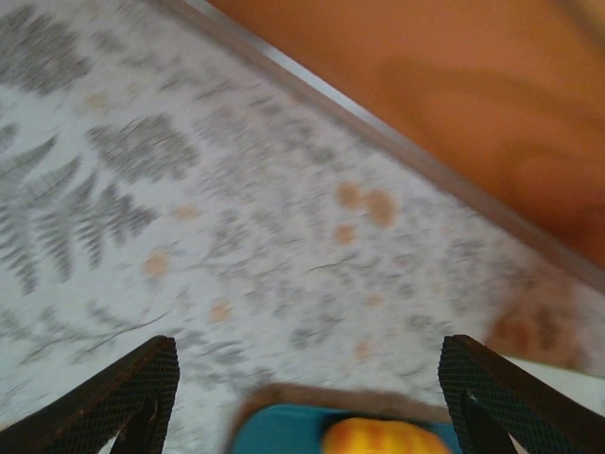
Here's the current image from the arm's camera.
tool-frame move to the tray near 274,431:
left 2.4 cm, down 18.8 cm, forward 10.6 cm
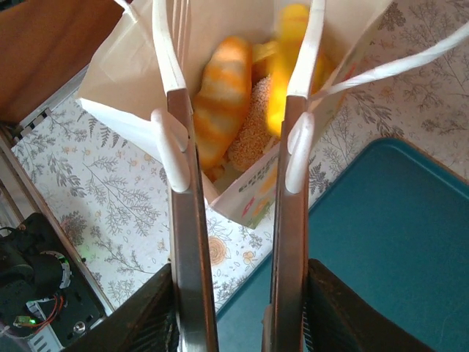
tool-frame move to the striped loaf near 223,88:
left 1.4 cm, up 2.8 cm, forward 20.0 cm
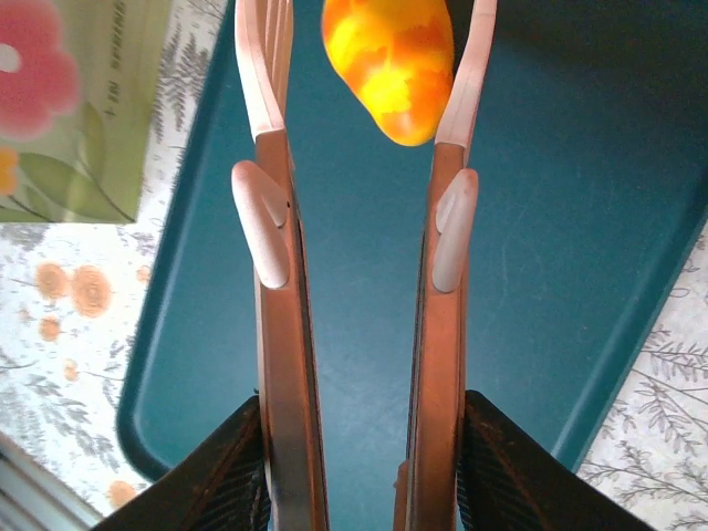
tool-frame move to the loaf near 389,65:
right 1.3 cm, up 6.7 cm, forward 14.2 cm
